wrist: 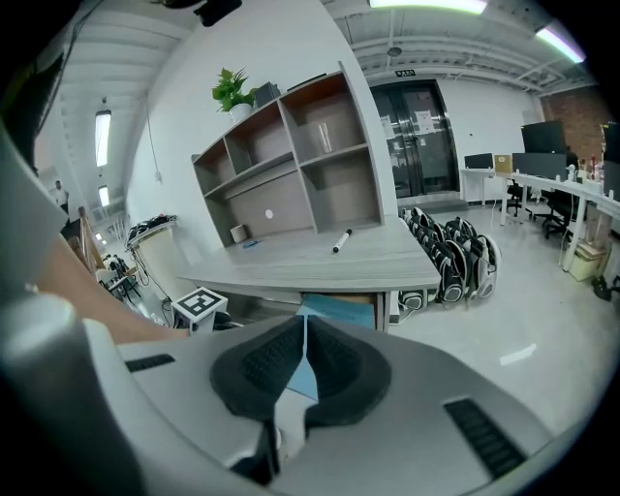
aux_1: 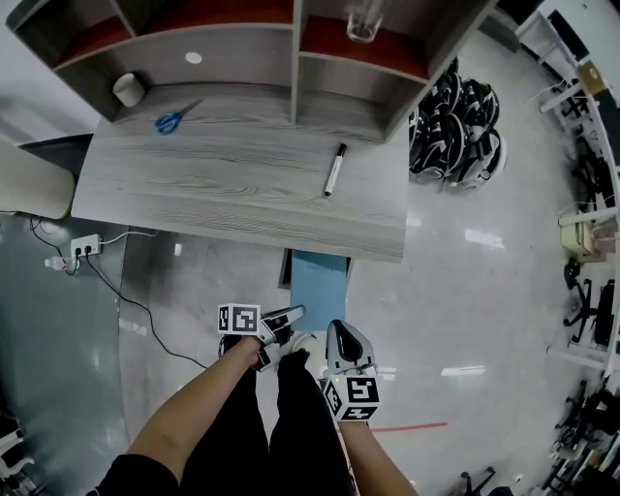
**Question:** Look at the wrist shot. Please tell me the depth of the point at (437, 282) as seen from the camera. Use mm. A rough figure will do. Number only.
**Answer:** 189

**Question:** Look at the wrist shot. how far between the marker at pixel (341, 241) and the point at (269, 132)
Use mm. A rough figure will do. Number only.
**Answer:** 620

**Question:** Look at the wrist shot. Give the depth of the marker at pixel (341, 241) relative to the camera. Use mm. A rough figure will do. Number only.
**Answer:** 427

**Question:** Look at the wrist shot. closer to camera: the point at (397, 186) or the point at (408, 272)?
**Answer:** point at (408, 272)

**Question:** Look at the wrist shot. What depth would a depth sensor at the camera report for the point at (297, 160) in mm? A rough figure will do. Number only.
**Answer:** 488

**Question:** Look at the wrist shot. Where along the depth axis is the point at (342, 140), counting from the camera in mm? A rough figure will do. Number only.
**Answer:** 511

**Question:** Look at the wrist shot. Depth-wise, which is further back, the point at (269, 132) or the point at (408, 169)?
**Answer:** point at (408, 169)

